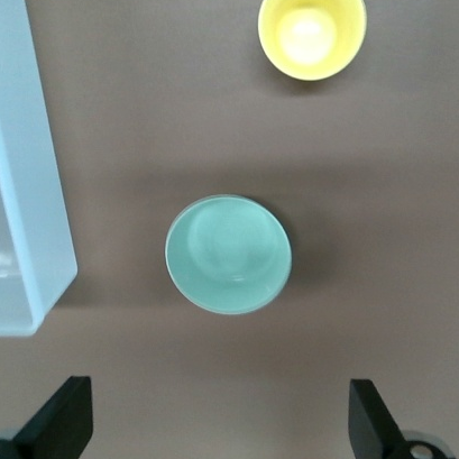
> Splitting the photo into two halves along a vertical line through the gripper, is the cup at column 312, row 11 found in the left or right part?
right
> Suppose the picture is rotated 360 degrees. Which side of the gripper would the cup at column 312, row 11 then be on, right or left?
right
